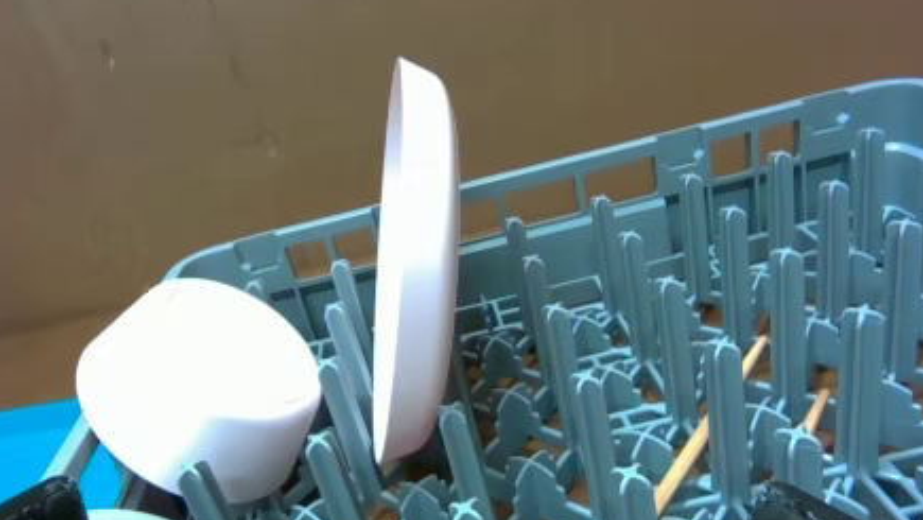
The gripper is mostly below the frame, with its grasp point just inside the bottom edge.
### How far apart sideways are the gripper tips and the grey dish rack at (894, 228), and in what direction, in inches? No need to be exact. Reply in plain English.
To be in line with the grey dish rack at (894, 228), the fingertips should slide 8in right.

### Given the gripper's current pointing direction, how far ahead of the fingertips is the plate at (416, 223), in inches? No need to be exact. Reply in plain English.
Along the gripper's pointing direction, the plate at (416, 223) lies ahead of the fingertips by 6in.

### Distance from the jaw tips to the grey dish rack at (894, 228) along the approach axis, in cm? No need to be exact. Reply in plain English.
Along the tool axis, the grey dish rack at (894, 228) sits beyond the tool tip by 21cm.

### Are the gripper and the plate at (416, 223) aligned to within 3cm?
Yes.

